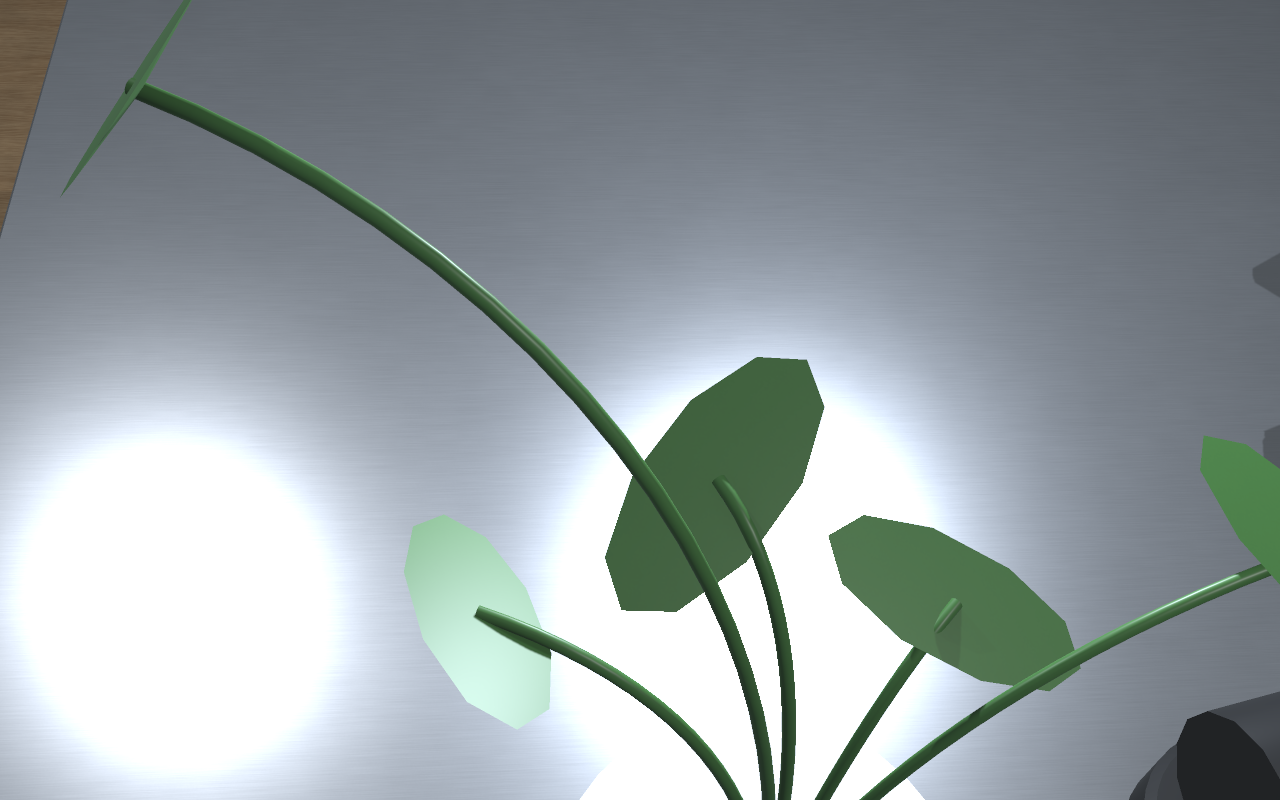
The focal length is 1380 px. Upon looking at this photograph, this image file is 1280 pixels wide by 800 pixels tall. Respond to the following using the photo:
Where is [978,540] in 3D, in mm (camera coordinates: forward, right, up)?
(723, 177, -73)

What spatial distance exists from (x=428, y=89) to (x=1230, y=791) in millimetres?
630

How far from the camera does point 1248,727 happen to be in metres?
0.531

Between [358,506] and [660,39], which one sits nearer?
[358,506]

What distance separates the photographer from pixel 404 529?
70.5 centimetres

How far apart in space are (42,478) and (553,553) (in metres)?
0.265

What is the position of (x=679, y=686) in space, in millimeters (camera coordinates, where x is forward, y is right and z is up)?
(662, 19, -137)

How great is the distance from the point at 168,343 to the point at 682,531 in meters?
0.531

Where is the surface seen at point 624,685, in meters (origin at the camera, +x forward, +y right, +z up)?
(0.370, -0.004, -0.076)

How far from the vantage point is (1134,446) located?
0.767 meters

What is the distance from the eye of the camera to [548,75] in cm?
92.3

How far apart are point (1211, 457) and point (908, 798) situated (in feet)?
0.577

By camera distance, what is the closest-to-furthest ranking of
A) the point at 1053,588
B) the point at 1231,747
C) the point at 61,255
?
the point at 1231,747
the point at 1053,588
the point at 61,255

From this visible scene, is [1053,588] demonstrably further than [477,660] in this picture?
Yes

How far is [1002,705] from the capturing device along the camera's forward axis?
384mm

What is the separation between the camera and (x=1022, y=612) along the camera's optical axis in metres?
0.402

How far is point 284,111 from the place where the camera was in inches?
34.86

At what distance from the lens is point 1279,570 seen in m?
0.377

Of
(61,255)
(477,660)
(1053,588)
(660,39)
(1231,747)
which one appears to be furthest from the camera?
(660,39)

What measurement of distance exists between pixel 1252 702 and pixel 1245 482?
0.198 m

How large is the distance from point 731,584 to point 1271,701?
254 millimetres

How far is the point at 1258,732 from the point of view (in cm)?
52.9
